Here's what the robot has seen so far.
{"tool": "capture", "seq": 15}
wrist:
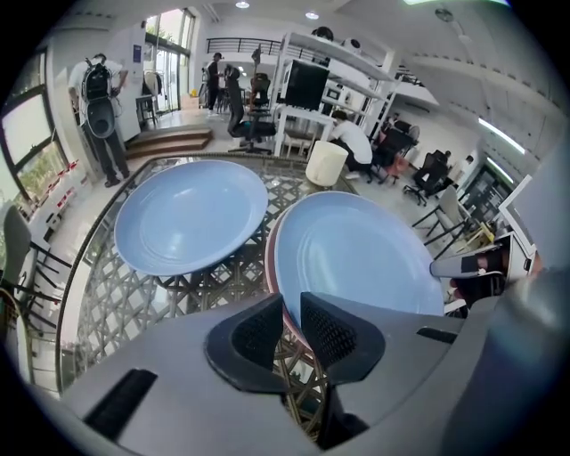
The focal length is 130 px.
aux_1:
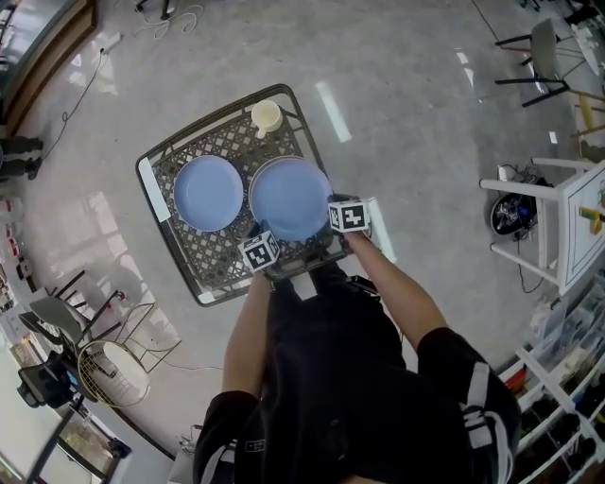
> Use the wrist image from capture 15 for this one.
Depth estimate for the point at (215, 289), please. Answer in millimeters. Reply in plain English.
It's 149 millimeters away.
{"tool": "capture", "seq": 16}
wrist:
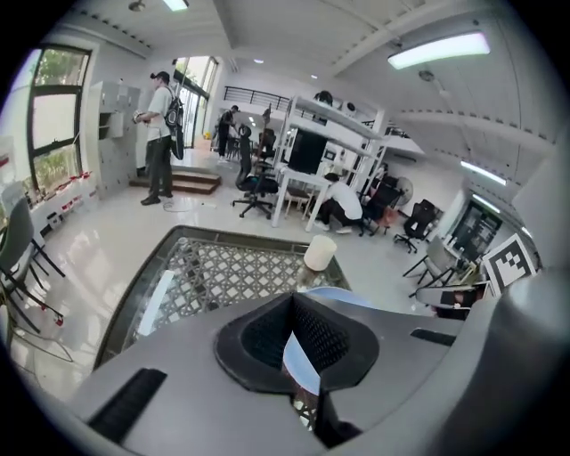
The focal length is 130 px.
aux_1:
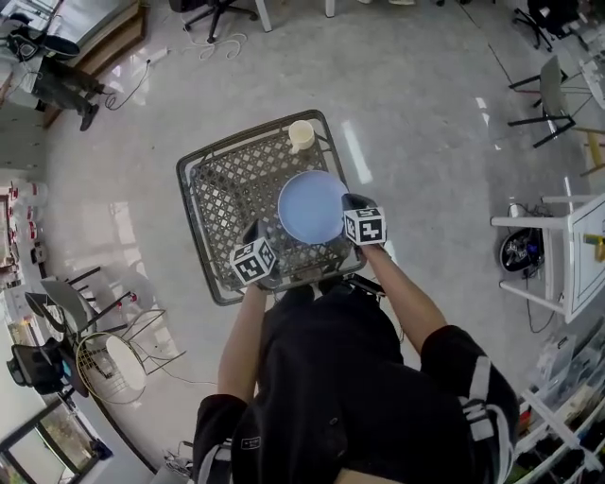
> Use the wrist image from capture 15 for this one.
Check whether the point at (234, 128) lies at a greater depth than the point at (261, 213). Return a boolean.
True
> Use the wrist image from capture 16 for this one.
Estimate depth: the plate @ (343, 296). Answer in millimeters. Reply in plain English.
The plate @ (343, 296) sits about 322 millimeters away.
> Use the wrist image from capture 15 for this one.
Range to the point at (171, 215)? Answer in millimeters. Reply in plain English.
It's 192 millimeters away.
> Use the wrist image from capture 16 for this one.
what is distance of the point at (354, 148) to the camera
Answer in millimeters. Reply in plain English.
It's about 2143 millimeters away.
